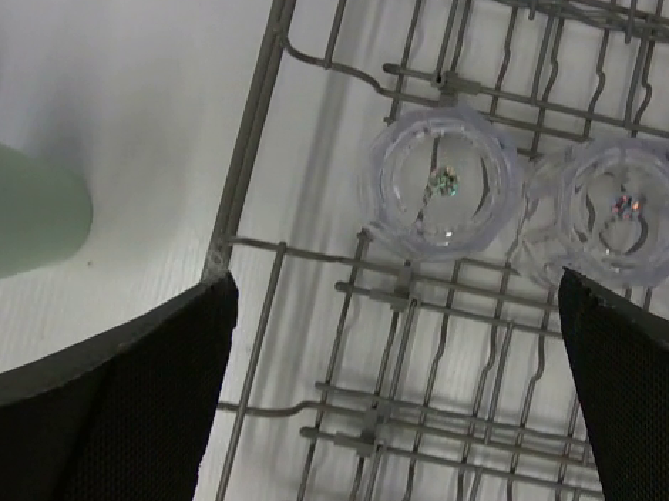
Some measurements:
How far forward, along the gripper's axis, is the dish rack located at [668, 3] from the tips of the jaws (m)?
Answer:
About 0.235 m, forward only.
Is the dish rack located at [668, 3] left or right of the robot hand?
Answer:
For the dish rack located at [668, 3], it's right.
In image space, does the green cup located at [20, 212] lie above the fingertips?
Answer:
Yes.
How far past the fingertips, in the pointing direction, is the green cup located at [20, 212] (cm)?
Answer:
8.1 cm forward.
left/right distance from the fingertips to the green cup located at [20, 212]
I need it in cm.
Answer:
About 17.0 cm to the left, I think.
